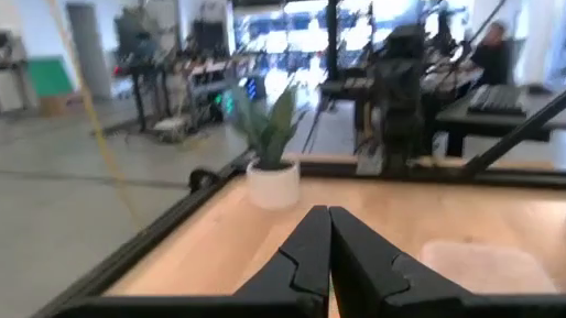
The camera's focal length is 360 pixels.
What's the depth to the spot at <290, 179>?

Around 657 mm.

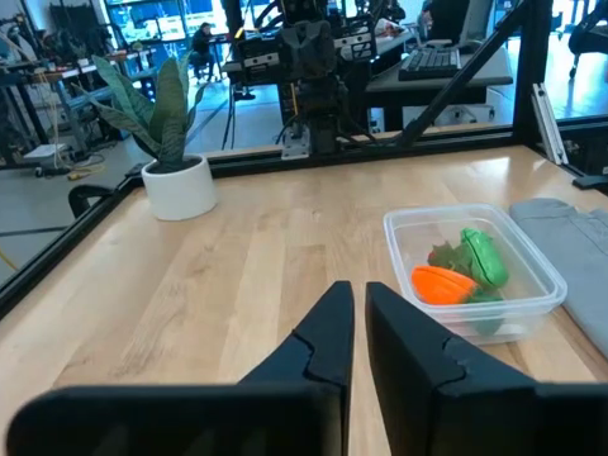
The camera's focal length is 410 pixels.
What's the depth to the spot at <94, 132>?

Around 4936 mm.

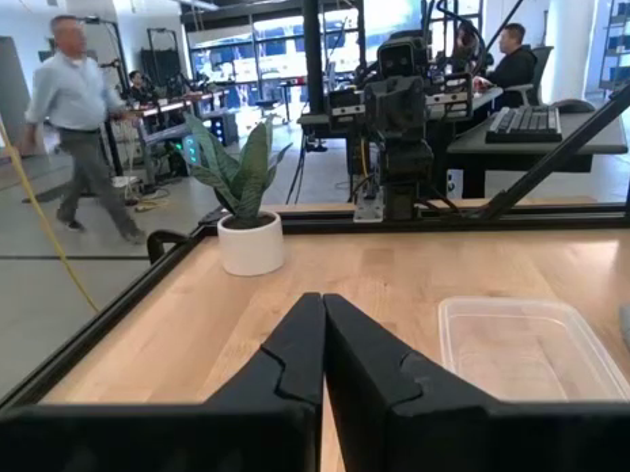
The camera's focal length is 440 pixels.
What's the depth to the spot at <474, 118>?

Around 1276 mm.

